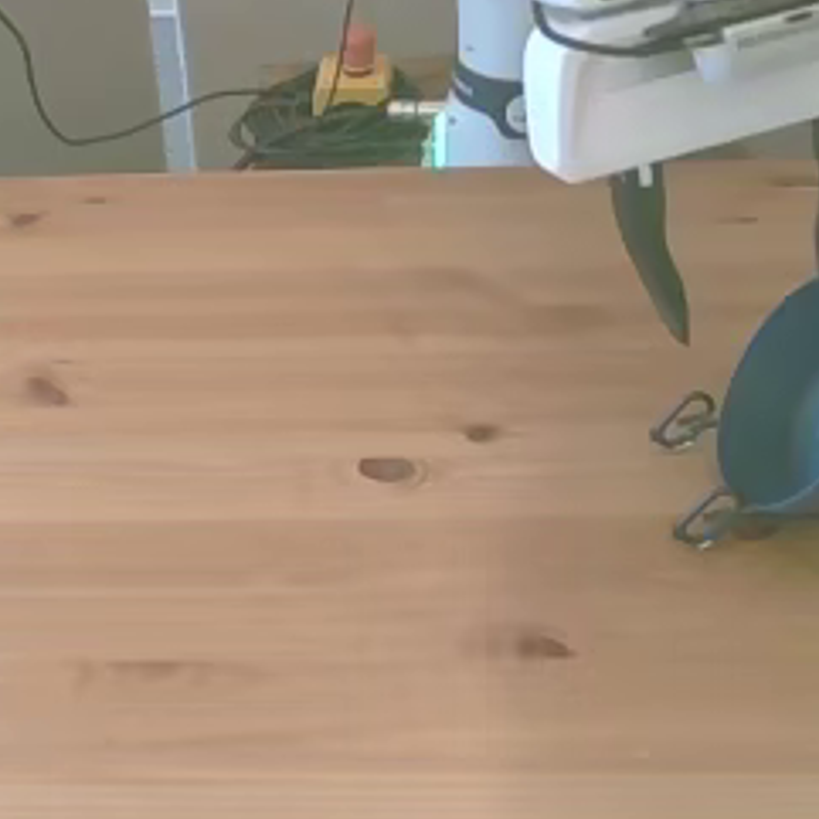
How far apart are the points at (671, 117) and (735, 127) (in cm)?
3.4
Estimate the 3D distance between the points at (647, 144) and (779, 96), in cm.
6.9
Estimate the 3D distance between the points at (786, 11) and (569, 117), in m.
0.117
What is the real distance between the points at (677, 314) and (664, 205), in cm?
5.7
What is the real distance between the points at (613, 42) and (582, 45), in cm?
1.7
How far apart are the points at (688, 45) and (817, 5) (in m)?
0.066
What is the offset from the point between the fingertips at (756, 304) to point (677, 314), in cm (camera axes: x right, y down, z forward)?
-4.5, 0.4, -2.1
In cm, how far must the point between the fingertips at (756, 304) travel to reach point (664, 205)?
8.4
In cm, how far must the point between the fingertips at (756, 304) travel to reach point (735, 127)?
10.1
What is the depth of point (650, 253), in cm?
64.9
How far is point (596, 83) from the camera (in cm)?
61.1
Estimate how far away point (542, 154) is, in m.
0.627
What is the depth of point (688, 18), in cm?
61.1
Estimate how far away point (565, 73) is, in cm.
60.0
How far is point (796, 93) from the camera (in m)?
0.633
